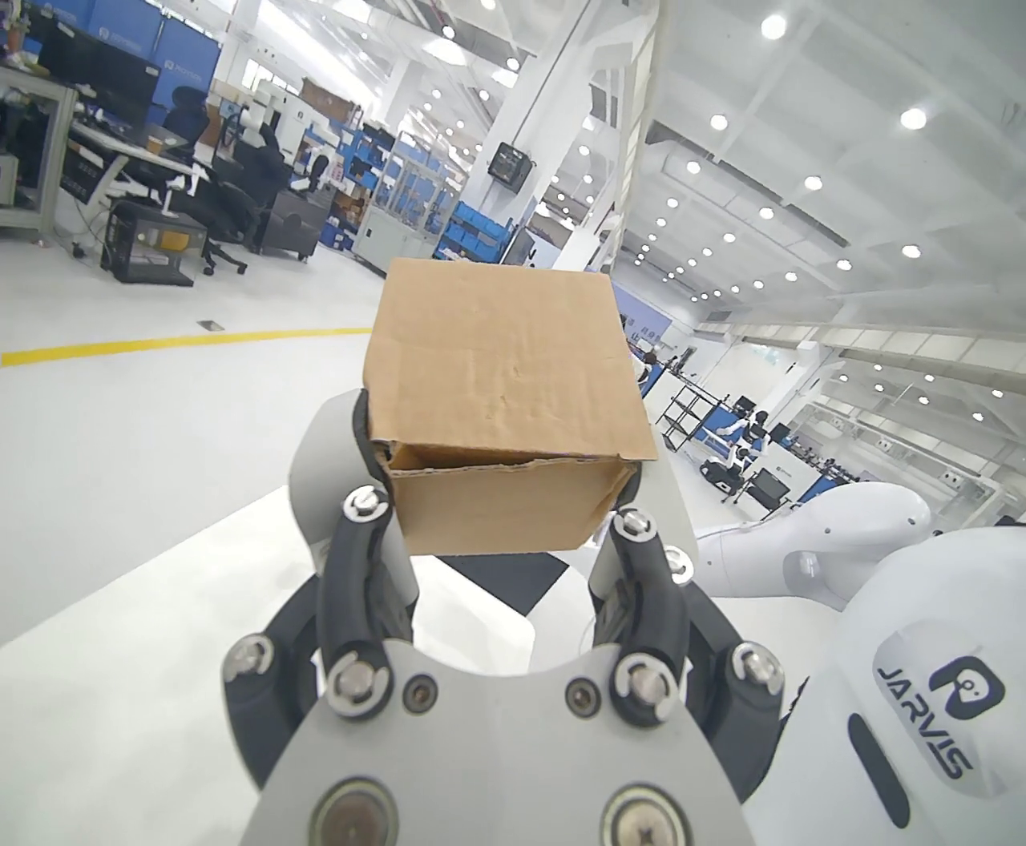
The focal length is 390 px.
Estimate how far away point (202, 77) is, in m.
4.753
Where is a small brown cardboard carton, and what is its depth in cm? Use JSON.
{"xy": [510, 430], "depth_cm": 10.2}
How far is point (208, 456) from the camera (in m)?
1.563
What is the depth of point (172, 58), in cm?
438.3
